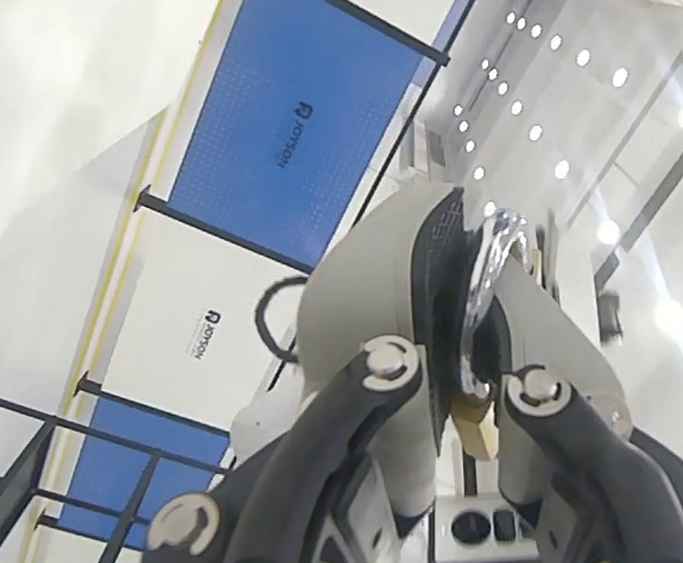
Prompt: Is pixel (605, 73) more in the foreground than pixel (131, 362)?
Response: no

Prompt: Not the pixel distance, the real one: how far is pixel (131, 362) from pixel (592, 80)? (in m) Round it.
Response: 8.7

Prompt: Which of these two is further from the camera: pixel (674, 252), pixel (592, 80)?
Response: pixel (592, 80)

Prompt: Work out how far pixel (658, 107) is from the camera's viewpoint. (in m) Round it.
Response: 8.2

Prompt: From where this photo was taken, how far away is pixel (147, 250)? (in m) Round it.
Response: 3.7

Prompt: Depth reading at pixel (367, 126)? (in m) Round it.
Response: 3.1

